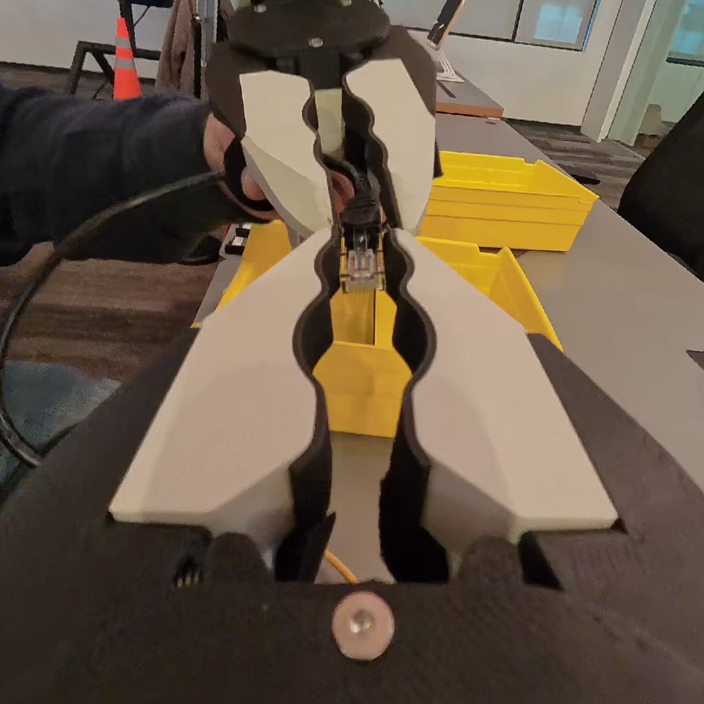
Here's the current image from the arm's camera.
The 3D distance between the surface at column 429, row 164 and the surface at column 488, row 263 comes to 39.6 centimeters.
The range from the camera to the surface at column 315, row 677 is 5.1 centimeters.
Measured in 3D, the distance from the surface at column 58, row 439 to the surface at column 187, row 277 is 162.3 centimeters.
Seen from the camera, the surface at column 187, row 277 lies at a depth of 193.8 centimeters.
